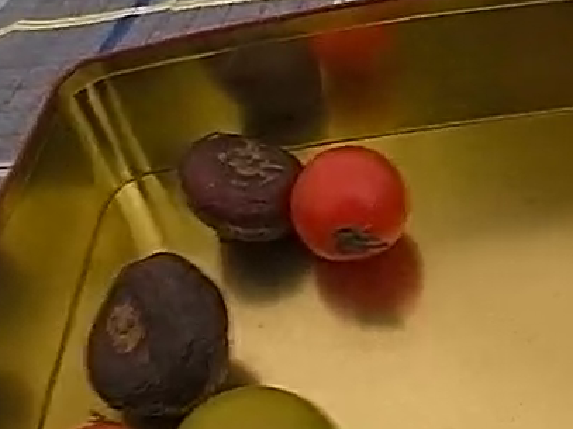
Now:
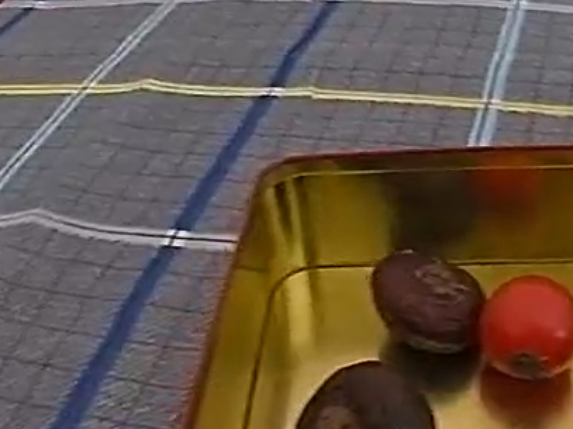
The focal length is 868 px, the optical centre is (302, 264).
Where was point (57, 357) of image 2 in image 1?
out of view
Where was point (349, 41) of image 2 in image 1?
out of view
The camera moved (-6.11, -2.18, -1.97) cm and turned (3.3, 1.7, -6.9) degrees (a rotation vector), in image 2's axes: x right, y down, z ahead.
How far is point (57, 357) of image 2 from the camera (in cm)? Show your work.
In image 1: out of view, so can't triangulate
Depth ~ 29.1 cm
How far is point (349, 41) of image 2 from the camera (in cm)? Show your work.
In image 1: out of view, so can't triangulate
Depth ~ 43.8 cm
